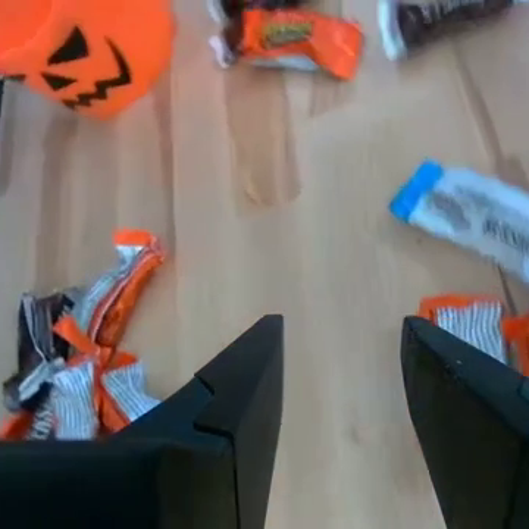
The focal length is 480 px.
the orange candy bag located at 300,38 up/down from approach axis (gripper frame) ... up by 8.0 centimeters
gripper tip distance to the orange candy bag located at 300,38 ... 22.6 centimeters
